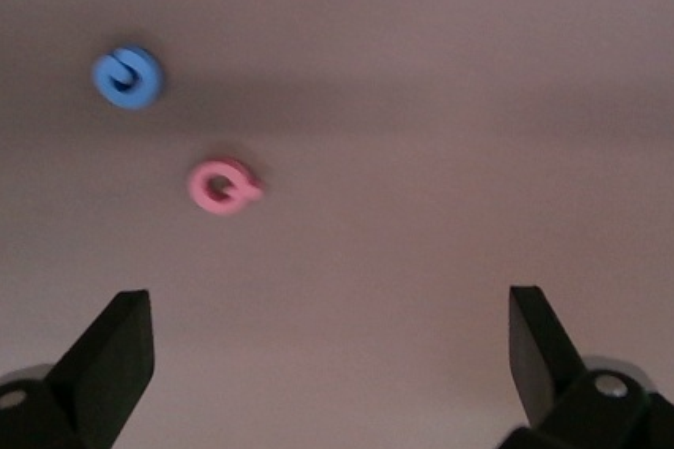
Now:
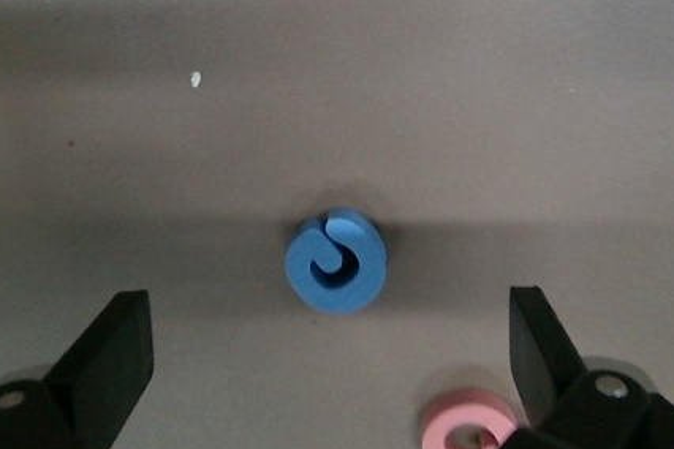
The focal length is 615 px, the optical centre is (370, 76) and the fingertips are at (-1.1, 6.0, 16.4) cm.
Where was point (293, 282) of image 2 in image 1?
[98, 87]
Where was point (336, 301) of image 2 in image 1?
[127, 100]
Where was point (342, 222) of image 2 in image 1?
[128, 52]
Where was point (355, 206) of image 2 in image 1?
[140, 44]
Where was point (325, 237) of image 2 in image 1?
[117, 61]
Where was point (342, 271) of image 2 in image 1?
[131, 82]
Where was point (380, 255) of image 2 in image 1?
[156, 73]
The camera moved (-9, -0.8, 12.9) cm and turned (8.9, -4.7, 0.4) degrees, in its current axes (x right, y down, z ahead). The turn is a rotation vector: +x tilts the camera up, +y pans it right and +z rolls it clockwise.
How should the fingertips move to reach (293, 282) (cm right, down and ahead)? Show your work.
Same point in image 1: (98, 87)
Lens distortion: small
With the camera's turn undone = (98, 87) rotated by (-8.9, 4.7, -0.4) degrees = (153, 183)
Parallax in x = 153 - 293 = -140 px
Pixels from centre = 153 - 370 = -217 px
Depth = (focal length * move right - pixels from centre * move ahead) / parallax = (615 * (-9) - (-217) * 12.9) / (-140) = (-5535 - (-2799.3)) / (-140) = -2735.7 / (-140) = 19.5 cm
Right of the camera = (x - centre x) * depth / focal length = (293 - 370) * 19.5 / 615 = -2.4 cm
Down from the camera = (y - centre y) * depth / focal length = (282 - 76) * 19.5 / 615 = 6.5 cm
From the fingertips = (right, down, depth) - fingertips = (-2.4, 6.5, 19.5) - (-1.1, 6.0, 16.4) = (-1.3, 0.5, 3.1) cm
Between the fingers? no
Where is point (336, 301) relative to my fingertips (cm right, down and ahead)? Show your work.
Same point in image 1: (127, 100)
Lens distortion: small
With the camera's turn undone = (127, 100) rotated by (-8.9, 4.7, -0.4) degrees = (180, 197)
Parallax in x = 180 - 336 = -156 px
Pixels from centre = 180 - 370 = -190 px
Depth = (focal length * move right - pixels from centre * move ahead) / parallax = (615 * (-9) - (-190) * 12.9) / (-156) = (-5535 - (-2451)) / (-156) = -3084 / (-156) = 19.8 cm
Right of the camera = (x - centre x) * depth / focal length = (336 - 370) * 19.8 / 615 = -1.1 cm
Down from the camera = (y - centre y) * depth / focal length = (301 - 76) * 19.8 / 615 = 7.2 cm
From the fingertips = (right, down, depth) - fingertips = (-1.1, 7.2, 19.8) - (-1.1, 6.0, 16.4) = (0.0, 1.2, 3.4) cm
Between the fingers? no
